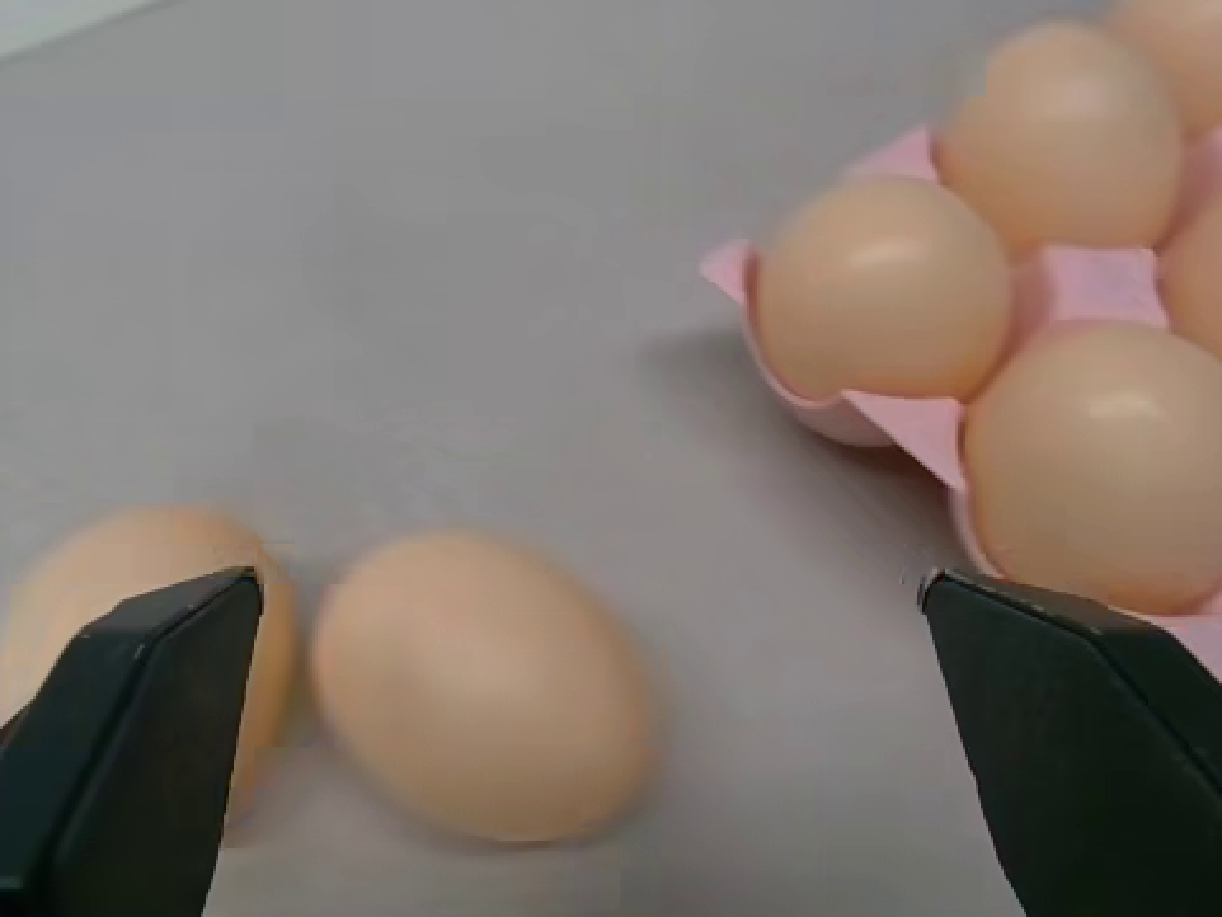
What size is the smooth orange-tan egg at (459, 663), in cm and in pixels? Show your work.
Real size ≈ 4.8 cm
Endpoints: (360, 565), (612, 816)
Size in pixels = √((612 − 360)² + (816 − 565)²) = 356 px
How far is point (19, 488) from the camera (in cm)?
17.6
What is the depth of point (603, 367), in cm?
19.1
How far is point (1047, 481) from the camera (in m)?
0.134
